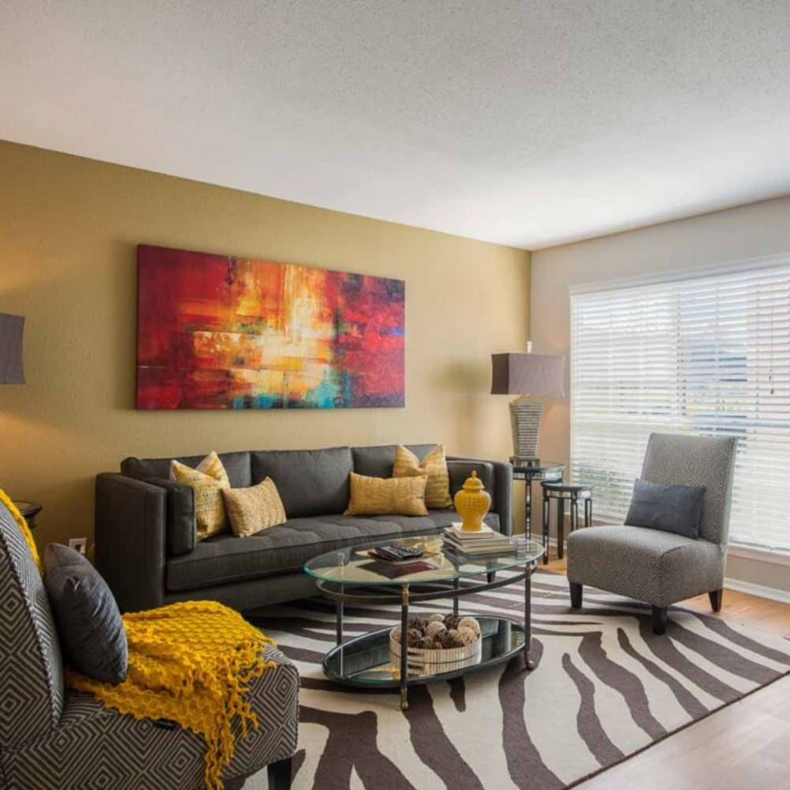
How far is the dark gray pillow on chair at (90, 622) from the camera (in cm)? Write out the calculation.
Edges: (66, 545), (103, 683)
Real size: about 36.3 cm
Size in pixels = sqrt((103 - 66)^2 + (683 - 545)^2) = 143 px
Focal length: about 700 px
Depth = focal length * real size / size in pixels = 700 * 36.3 / 143 = 177.7 cm
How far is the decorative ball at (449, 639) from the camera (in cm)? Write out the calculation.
Edges: (434, 640), (460, 640)
Real size: about 10.8 cm
Size in pixels = 460 - 434 = 26 px
Depth = focal length * real size / size in pixels = 700 * 10.8 / 26 = 290.8 cm
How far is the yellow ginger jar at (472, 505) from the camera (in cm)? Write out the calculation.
Edges: (466, 478), (482, 530)
Real size: about 25.0 cm
Size in pixels = sqrt((482 - 466)^2 + (530 - 478)^2) = 54 px
Depth = focal length * real size / size in pixels = 700 * 25.0 / 54 = 324.1 cm
